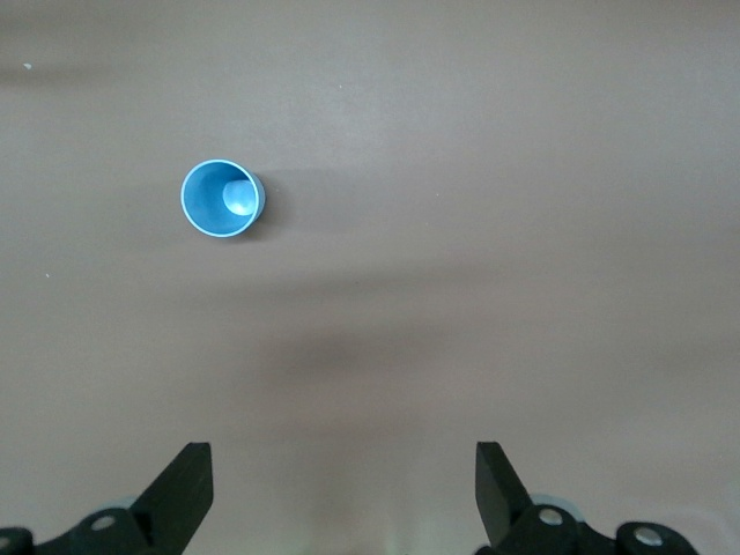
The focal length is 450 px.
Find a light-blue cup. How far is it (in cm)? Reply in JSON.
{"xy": [222, 195], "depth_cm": 55.7}
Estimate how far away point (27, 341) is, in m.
0.589
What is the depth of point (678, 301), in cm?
63.4
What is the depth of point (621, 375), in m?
0.659
